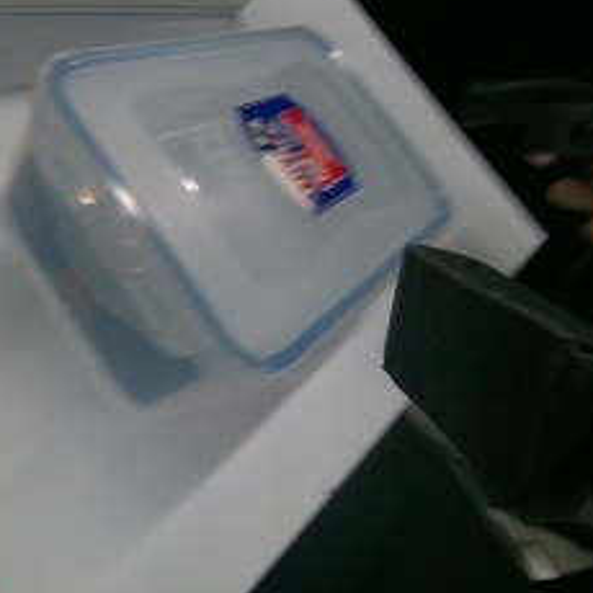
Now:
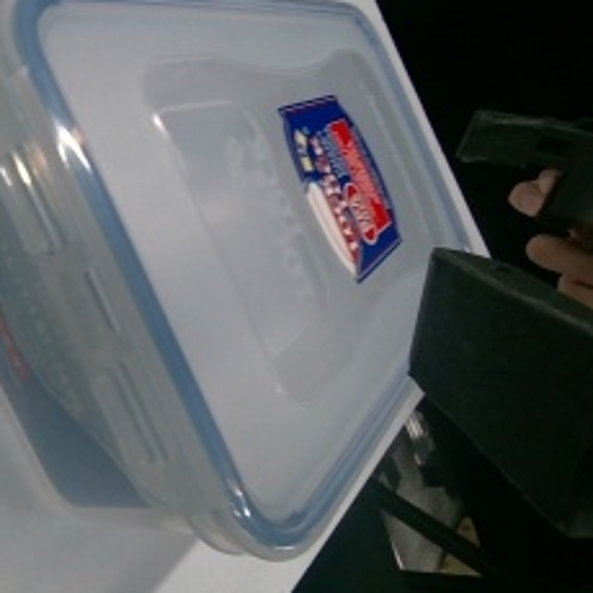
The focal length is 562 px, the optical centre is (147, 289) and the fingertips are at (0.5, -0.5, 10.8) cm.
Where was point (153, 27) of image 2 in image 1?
[136, 73]
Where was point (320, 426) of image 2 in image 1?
[294, 305]
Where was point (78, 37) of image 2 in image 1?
[88, 87]
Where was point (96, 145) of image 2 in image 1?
[107, 148]
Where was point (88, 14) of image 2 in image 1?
[92, 73]
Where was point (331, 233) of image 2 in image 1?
[284, 184]
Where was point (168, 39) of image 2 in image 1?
[148, 79]
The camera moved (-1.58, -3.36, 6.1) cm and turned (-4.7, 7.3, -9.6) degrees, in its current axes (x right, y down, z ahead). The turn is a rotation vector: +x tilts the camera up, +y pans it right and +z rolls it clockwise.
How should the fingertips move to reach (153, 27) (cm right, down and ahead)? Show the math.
Same point in image 1: (136, 73)
Lens distortion: small
With the camera's turn undone = (136, 73) rotated by (4.7, -7.3, 9.6) degrees = (104, 12)
Disparity in x = 104 - 153 = -49 px
Pixels from centre = 104 - 147 = -43 px
Depth = (focal length * move right - pixels from centre * move ahead) / disparity = (562 * (-1.58) - (-43) * 6.1) / (-49) = (-887.96 - (-262.3)) / (-49) = -625.66 / (-49) = 12.8 cm
Right of the camera = (x - centre x) * depth / focal length = (153 - 147) * 12.8 / 562 = 0.1 cm
Down from the camera = (y - centre y) * depth / focal length = (27 - 289) * 12.8 / 562 = -6.0 cm
Offset = (right, down, depth) - fingertips = (0.1, -6.0, 12.8) - (0.5, -0.5, 10.8) = (-0.4, -5.5, 2.0) cm
Would the fingertips close on that exact spot? no
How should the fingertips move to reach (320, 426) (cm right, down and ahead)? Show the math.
Same point in image 1: (294, 305)
Lens distortion: small
With the camera's turn undone = (294, 305) rotated by (4.7, -7.3, 9.6) degrees = (219, 277)
Disparity in y = 277 - 426 = -149 px
Pixels from centre = 277 - 289 = -12 px
Depth = (focal length * move down - pixels from centre * move ahead) / disparity = (562 * (-3.36) - (-12) * 6.1) / (-149) = (-1888.32 - (-73.2)) / (-149) = -1815.12 / (-149) = 12.2 cm
Right of the camera = (x - centre x) * depth / focal length = (320 - 147) * 12.2 / 562 = 3.8 cm
Down from the camera = (y - centre y) * depth / focal length = (426 - 289) * 12.2 / 562 = 3.0 cm
Offset = (right, down, depth) - fingertips = (3.8, 3.0, 12.2) - (0.5, -0.5, 10.8) = (3.3, 3.5, 1.4) cm
Would the fingertips close on that exact spot? no
